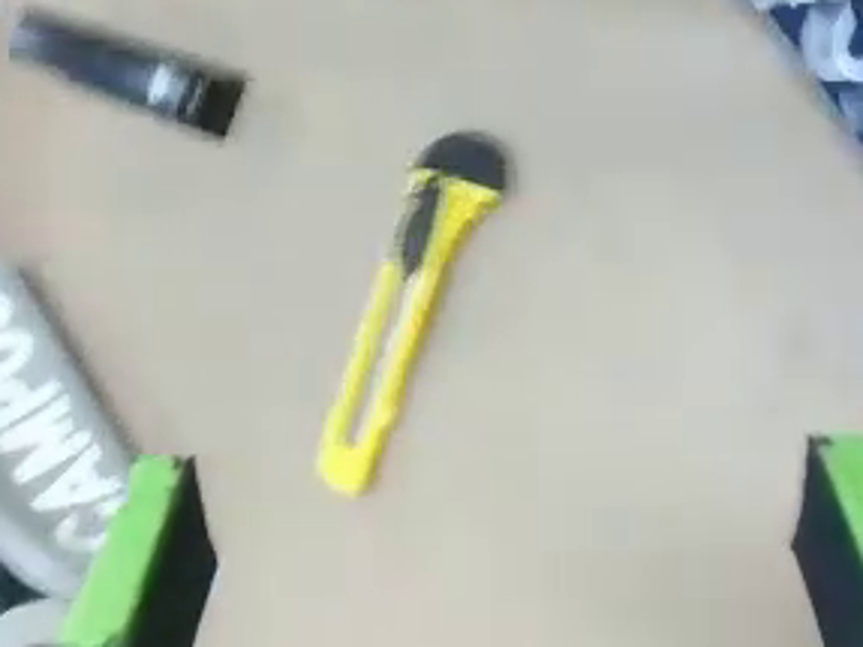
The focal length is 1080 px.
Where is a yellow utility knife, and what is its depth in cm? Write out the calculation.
Pixel: (398, 314)
Edge pixels: (322, 478), (480, 133)
Size in the image = √((480 - 322)² + (478 - 133)²) = 379 px
True size ≈ 14.7 cm
Distance = focal length · true size / size in the image = 1080 · 14.7 / 379 = 41.9 cm
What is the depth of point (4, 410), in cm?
46.2
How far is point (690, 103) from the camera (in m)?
0.379
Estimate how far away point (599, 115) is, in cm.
39.5
